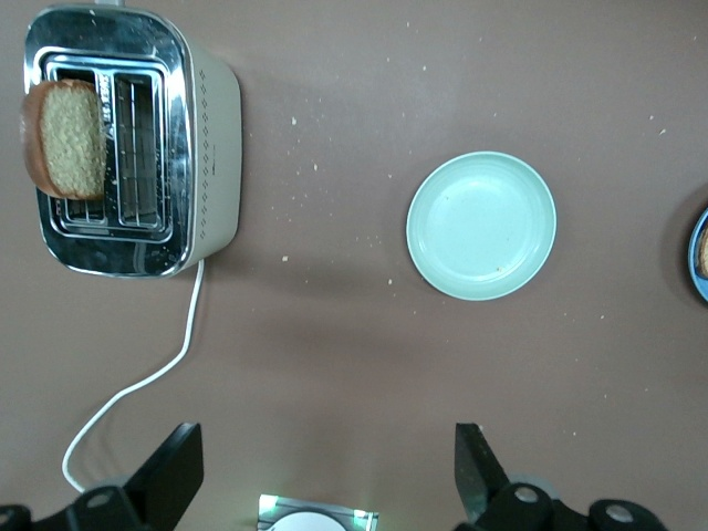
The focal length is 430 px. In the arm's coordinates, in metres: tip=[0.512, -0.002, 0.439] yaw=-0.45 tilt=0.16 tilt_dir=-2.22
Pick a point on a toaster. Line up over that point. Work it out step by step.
Toaster: pixel (166, 212)
Where the gripper would land: (360, 236)
Error right in the image ≈ -0.181 m
Error up in the image ≈ 0.058 m
Image right, in the arm's axes = (cos(yaw), sin(yaw)) = (cos(-0.45), sin(-0.45)) = (0.900, -0.435)
Image up, in the arm's axes = (-sin(yaw), cos(yaw)) = (0.435, 0.900)
Move = error right × image right + error up × image up = -0.181 × (0.900, -0.435) + 0.058 × (0.435, 0.900) = (-0.138, 0.131) m
New position = tip + move = (0.512, -0.002) + (-0.138, 0.131) = (0.374, 0.129) m
Length of the move = √((-0.138)² + 0.131²) = 0.190 m
Already lined up (within 0.02 m)? 0.190 ≥ 0.02, so no
